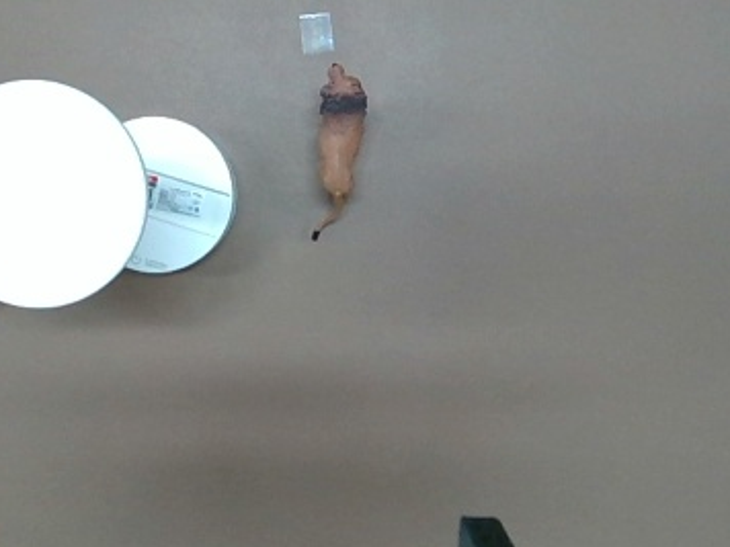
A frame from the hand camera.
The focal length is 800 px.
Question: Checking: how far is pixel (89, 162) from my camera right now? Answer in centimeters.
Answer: 39 centimeters

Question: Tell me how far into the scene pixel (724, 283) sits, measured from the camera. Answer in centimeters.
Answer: 65 centimeters

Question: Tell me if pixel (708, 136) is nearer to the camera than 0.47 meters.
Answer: No

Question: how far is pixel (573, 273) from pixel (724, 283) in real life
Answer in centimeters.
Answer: 12 centimeters

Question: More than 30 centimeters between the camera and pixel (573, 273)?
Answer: Yes

